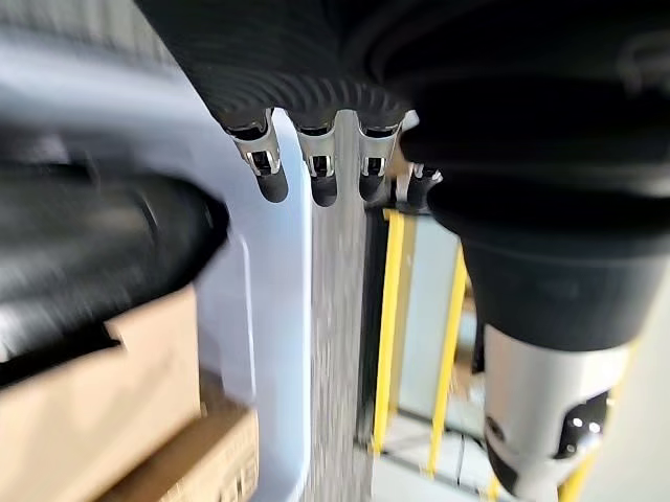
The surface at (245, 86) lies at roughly 8 cm from the camera.
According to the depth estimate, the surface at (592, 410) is 7 cm from the camera.
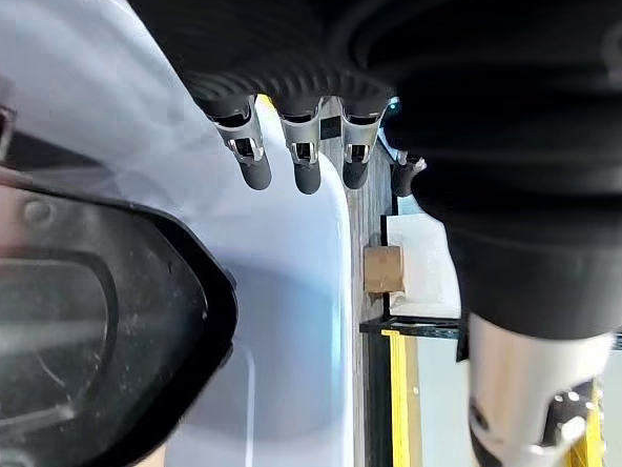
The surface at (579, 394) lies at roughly 6 cm from the camera.
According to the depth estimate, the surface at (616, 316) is 5 cm from the camera.
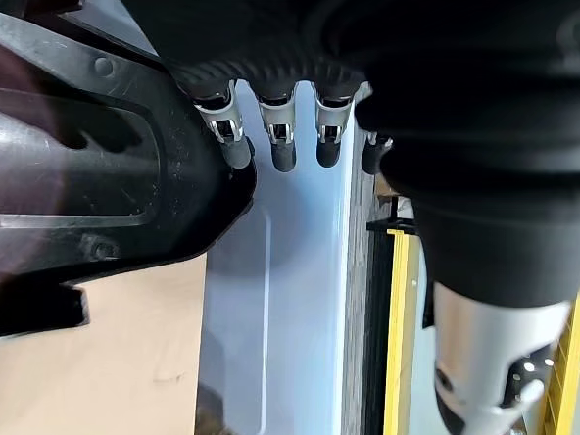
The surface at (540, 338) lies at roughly 6 cm from the camera.
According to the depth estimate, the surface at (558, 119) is 4 cm from the camera.
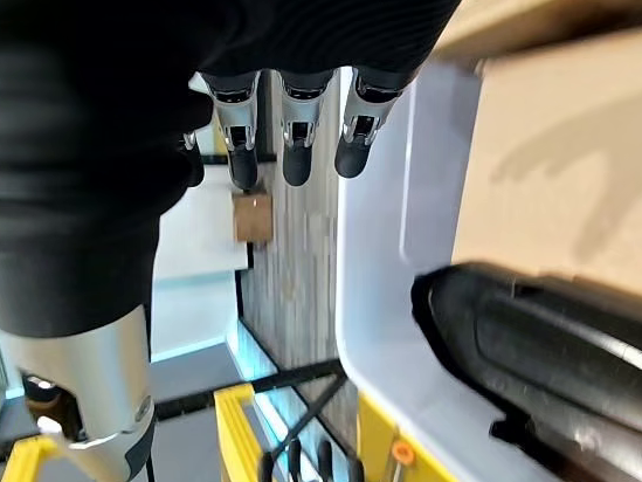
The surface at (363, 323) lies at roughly 53 cm from the camera.
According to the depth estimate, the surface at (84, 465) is 7 cm from the camera.
